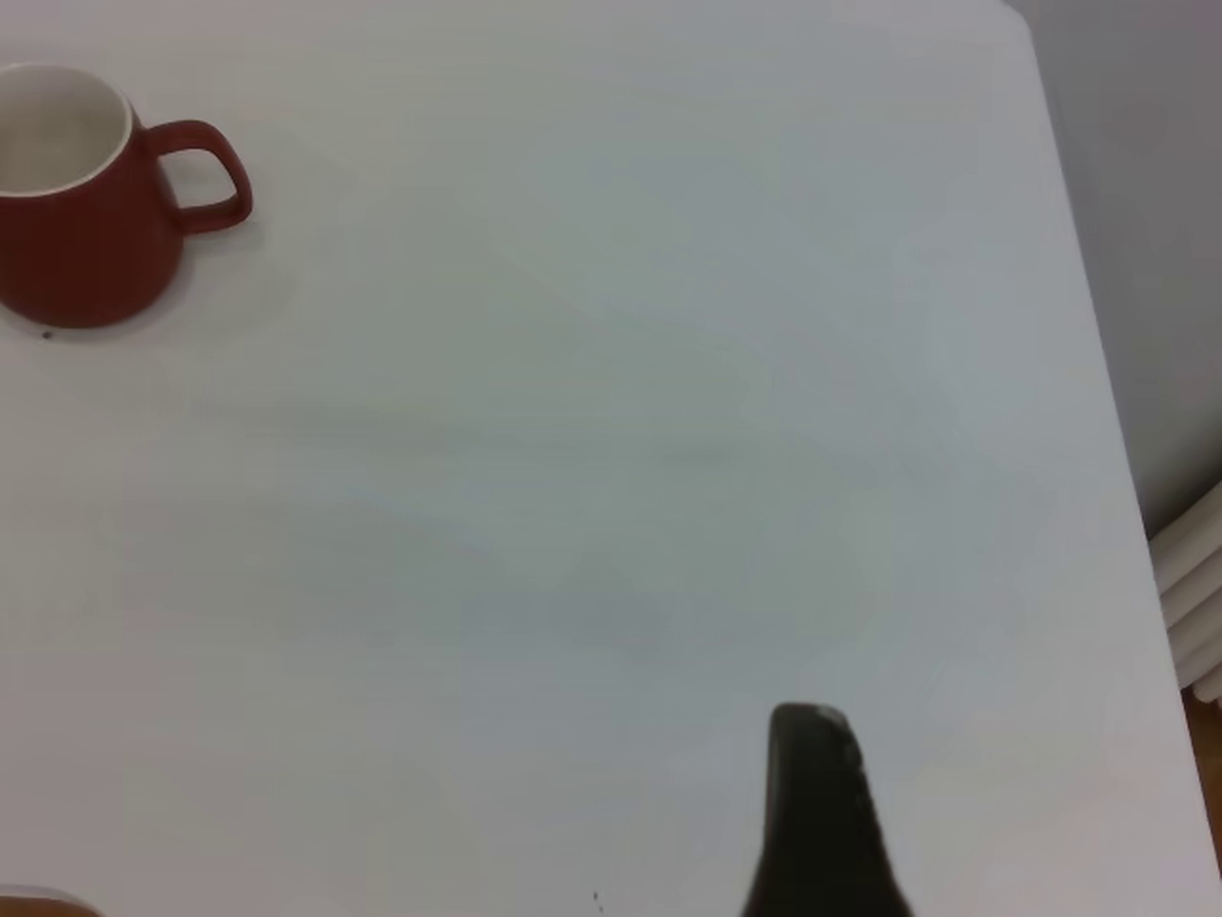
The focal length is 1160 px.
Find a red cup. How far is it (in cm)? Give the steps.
Location: (96, 224)
Endpoints: (126, 98), (126, 318)
Size in pixels = 318 - 98 = 220 px
Actual size: about 10.1 cm
Depth = focal length * actual size / size in pixels = 1160 * 10.1 / 220 = 53.3 cm
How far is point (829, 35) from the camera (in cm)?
69.6
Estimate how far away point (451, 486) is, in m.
0.521
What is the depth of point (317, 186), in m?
0.601
